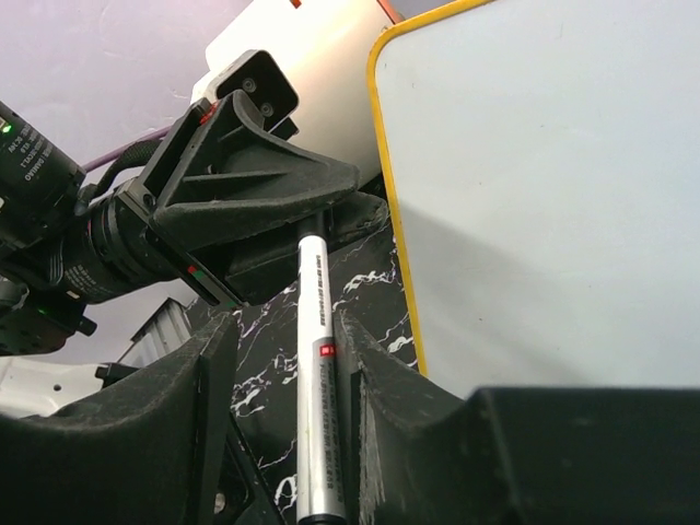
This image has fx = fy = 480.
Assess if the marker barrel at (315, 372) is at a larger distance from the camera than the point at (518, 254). No.
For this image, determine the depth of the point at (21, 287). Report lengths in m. 0.256
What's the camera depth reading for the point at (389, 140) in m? 0.286
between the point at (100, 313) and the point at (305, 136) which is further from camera point at (100, 313)
